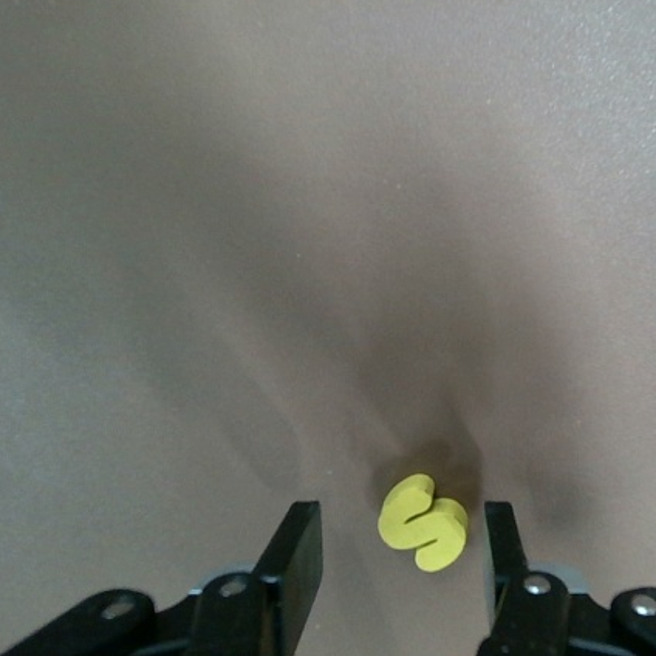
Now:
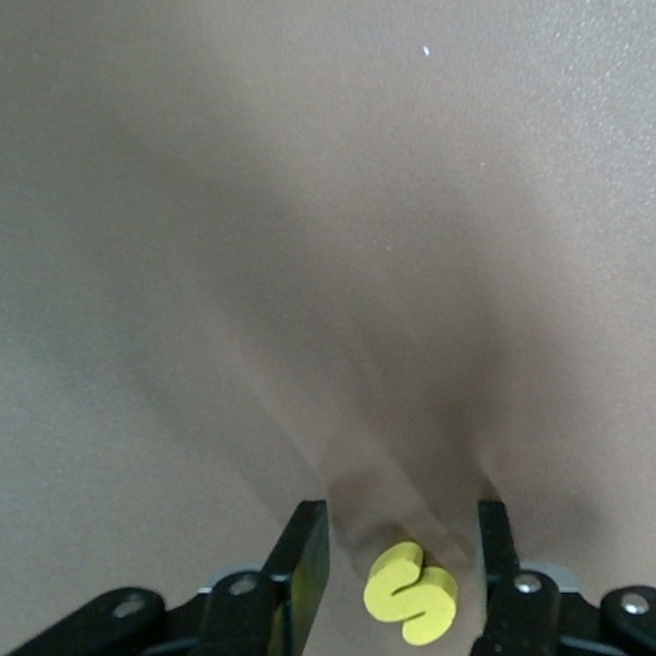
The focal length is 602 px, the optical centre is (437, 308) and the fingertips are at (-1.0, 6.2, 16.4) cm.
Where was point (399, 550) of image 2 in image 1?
[412, 481]
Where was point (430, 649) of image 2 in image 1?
[442, 575]
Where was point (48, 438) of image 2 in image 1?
[46, 403]
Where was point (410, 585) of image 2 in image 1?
[422, 513]
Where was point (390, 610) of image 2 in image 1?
[403, 538]
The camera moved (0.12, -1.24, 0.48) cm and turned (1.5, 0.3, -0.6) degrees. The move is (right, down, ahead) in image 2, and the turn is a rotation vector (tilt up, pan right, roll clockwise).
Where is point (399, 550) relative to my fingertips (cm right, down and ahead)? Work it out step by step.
In image 1: (412, 481)
Lens distortion: small
Corrected for the turn = (412, 481) rotated by (-1.5, -0.3, 0.6) degrees = (407, 498)
Parallax in y = 498 - 550 = -52 px
Pixels from centre = 498 - 308 = 190 px
Depth = (focal length * move down - pixels from centre * move ahead) / parallax = (602 * (-1.24) - 190 * 0.48) / (-52) = (-746.48 - 91.2) / (-52) = -837.68 / (-52) = 16.1 cm
Right of the camera = (x - centre x) * depth / focal length = (399 - 437) * 16.1 / 602 = -1.0 cm
Down from the camera = (y - centre y) * depth / focal length = (550 - 308) * 16.1 / 602 = 6.5 cm
Offset = (right, down, depth) - fingertips = (-1.0, 6.5, 16.1) - (-1.0, 6.2, 16.4) = (0.0, 0.3, -0.3) cm
Between the fingers? yes
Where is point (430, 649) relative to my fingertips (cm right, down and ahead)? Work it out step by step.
In image 1: (442, 575)
Lens distortion: small
Corrected for the turn = (442, 575) rotated by (-1.5, -0.3, 0.6) degrees = (436, 594)
Parallax in y = 594 - 649 = -55 px
Pixels from centre = 594 - 308 = 286 px
Depth = (focal length * move down - pixels from centre * move ahead) / parallax = (602 * (-1.24) - 286 * 0.48) / (-55) = (-746.48 - 137.28) / (-55) = -883.76 / (-55) = 16.1 cm
Right of the camera = (x - centre x) * depth / focal length = (430 - 437) * 16.1 / 602 = -0.2 cm
Down from the camera = (y - centre y) * depth / focal length = (649 - 308) * 16.1 / 602 = 9.1 cm
Offset = (right, down, depth) - fingertips = (-0.2, 9.1, 16.1) - (-1.0, 6.2, 16.4) = (0.8, 2.9, -0.3) cm
Between the fingers? no
